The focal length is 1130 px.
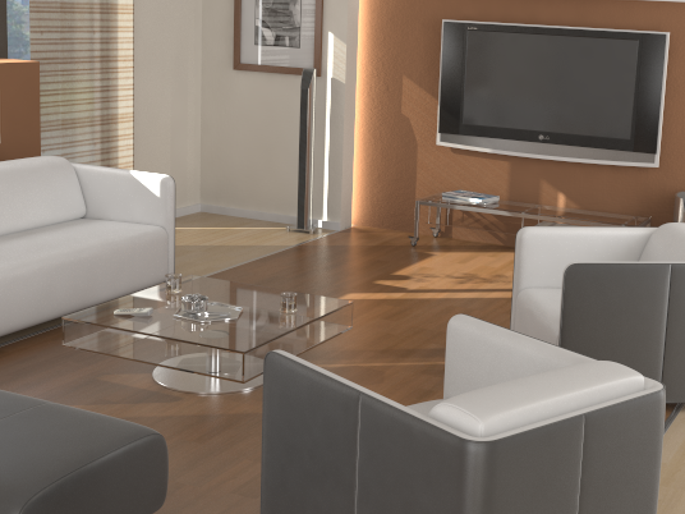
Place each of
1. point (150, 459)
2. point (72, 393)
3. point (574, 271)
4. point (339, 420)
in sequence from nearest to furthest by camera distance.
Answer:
point (339, 420)
point (150, 459)
point (574, 271)
point (72, 393)

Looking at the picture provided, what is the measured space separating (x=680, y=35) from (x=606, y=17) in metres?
0.51

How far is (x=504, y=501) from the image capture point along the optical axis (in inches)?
107

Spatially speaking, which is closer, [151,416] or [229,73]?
[151,416]

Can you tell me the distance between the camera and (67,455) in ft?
11.0

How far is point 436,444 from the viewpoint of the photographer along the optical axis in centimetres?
276

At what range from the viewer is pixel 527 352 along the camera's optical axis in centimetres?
346

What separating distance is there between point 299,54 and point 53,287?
323cm

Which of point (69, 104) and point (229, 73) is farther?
point (229, 73)

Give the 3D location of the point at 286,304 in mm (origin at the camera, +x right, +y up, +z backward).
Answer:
(-239, -208, -5021)

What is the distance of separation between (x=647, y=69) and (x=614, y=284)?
10.0 feet

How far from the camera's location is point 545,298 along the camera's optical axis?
506 cm

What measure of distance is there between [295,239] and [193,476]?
13.1ft

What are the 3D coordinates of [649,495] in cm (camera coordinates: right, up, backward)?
(85, -66, -310)

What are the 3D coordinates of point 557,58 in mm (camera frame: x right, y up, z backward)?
(1440, 1331, -7453)

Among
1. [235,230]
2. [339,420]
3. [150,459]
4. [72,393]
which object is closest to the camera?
[339,420]

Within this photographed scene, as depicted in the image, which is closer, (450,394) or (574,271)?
(450,394)

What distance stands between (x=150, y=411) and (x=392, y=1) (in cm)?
432

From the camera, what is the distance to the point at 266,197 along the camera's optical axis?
8564 mm

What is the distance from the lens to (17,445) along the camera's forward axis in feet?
11.2

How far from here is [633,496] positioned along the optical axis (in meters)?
3.05

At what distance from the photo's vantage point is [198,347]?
4917 mm

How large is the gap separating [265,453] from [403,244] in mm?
4586
